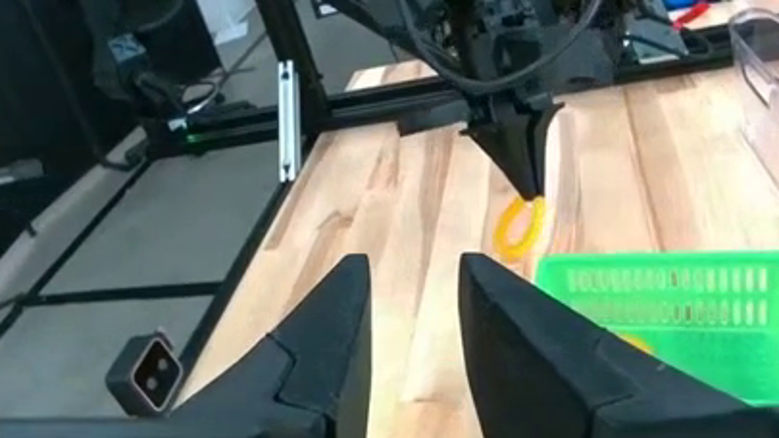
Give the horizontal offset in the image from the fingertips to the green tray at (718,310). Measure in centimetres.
Right: 21.2 centimetres.

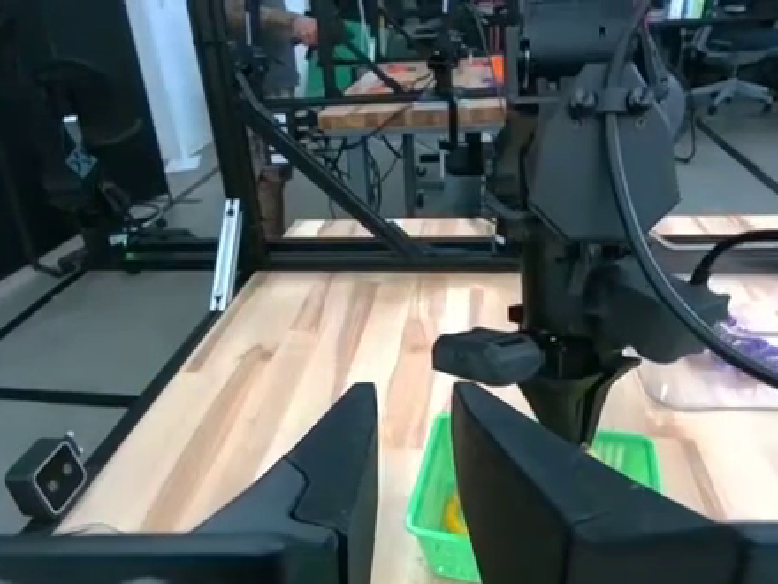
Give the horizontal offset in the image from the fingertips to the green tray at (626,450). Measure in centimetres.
Right: 16.8 centimetres.

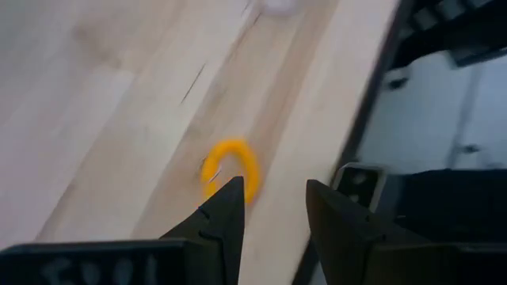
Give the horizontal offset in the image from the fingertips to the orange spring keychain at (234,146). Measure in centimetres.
Left: 2.6 centimetres.

